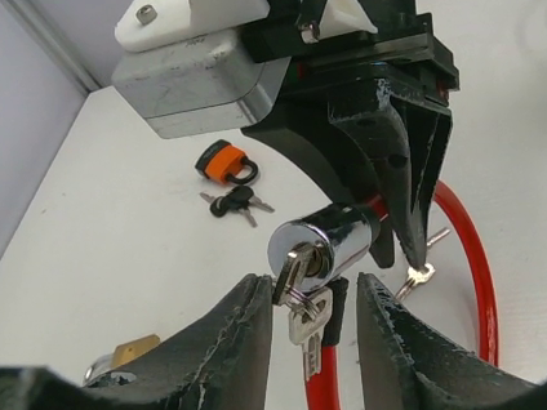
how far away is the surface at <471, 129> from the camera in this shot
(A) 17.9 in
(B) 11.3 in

(A) 17.9 in

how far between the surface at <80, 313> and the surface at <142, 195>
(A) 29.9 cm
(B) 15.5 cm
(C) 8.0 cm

(B) 15.5 cm

